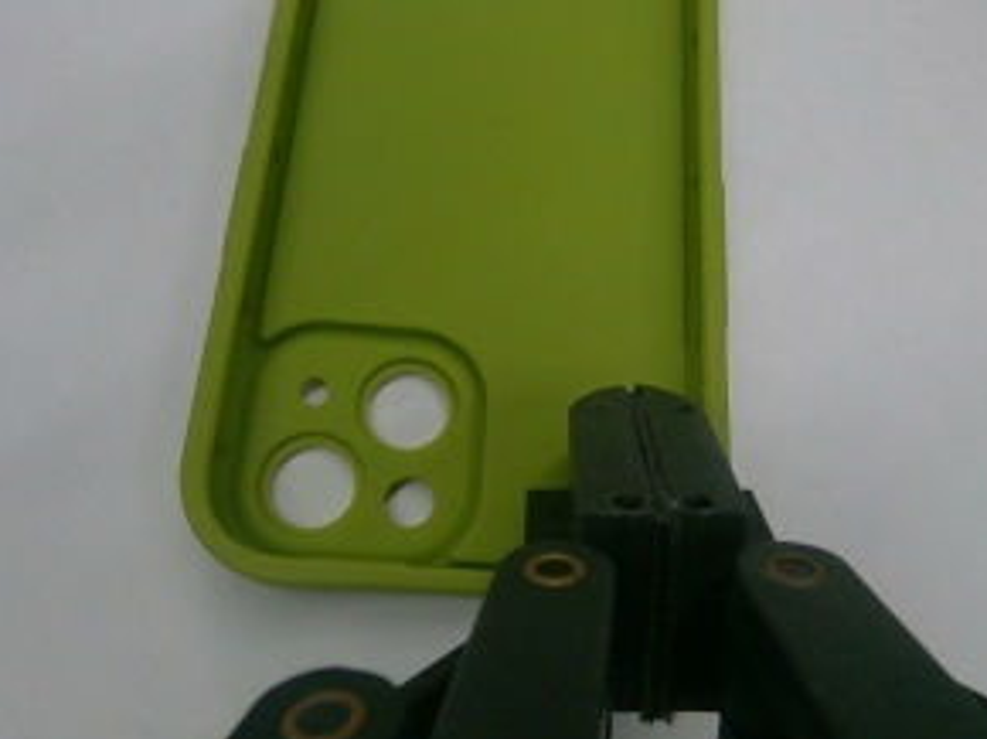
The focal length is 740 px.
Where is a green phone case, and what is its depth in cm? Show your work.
Location: (478, 243)
Edges: (219, 296), (723, 296)
Size in the image = 723 - 219 = 504 px
Real size ~ 7.6 cm
Depth = focal length * real size / size in the image = 740 * 7.6 / 504 = 11.2 cm
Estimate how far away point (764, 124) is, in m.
0.141
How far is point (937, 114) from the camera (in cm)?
14.6
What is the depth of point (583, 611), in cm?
6.2
